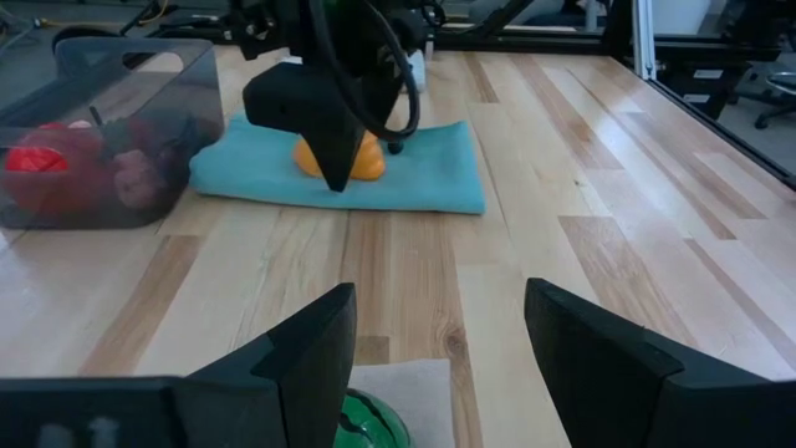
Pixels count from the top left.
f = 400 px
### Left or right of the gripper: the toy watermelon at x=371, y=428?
left

